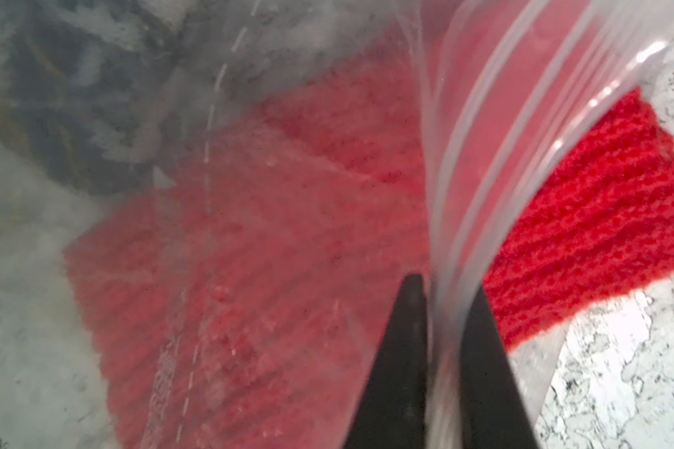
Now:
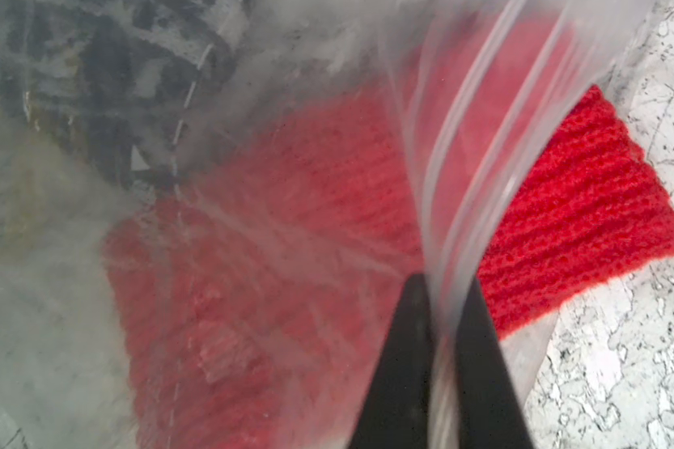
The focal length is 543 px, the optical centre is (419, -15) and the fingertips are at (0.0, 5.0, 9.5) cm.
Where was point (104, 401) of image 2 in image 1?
[70, 419]
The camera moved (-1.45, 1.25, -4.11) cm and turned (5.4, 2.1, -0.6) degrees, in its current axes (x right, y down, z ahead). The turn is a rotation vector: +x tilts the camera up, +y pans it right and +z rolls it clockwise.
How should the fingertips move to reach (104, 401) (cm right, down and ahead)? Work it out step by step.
Match in image 1: (70, 419)
Lens distortion: small
With the camera's turn undone = (70, 419) rotated by (-5.4, -2.1, 0.6) degrees = (3, 519)
Shift in y = 519 - 401 = 118 px
Pixels from centre = 519 - (-15) = 534 px
Depth = (focal length * move down - pixels from centre * move ahead) / shift = (543 * 1.25 - 534 * (-4.11)) / 118 = (678.75 - (-2194.74)) / 118 = 2873.49 / 118 = 24.4 cm
Right of the camera ~ -14.2 cm
Down from the camera ~ 17.6 cm
Offset = (right, down, depth) - fingertips = (-14.2, 17.6, 24.4) - (0.0, 5.0, 9.5) = (-14.2, 12.6, 14.9) cm
Is that point where the fingertips would close? no
